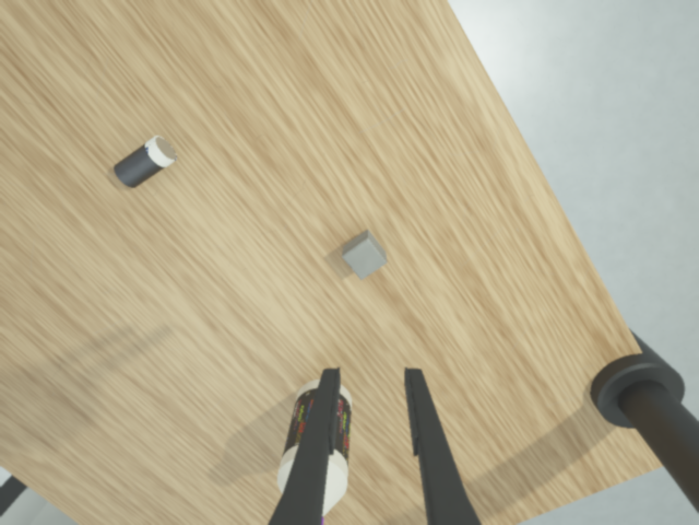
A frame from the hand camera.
Fingertips to the point at (x=252, y=231): how far? -> About 28.3 cm from the point at (x=252, y=231).
Break down the path from the hand to the point at (x=223, y=119) into its three gripper-frame parts. -> Go 13.5 cm to the left, 8.7 cm up and 25.4 cm forward.
Does the ray from the fingers go within 2 cm of the block? -> No
Could you estimate how far the battery is from the fingertips of the gripper? -> 30.9 cm away.
Compute the distance between the fingertips and the point at (x=200, y=267). -> I'd put it at 31.9 cm.
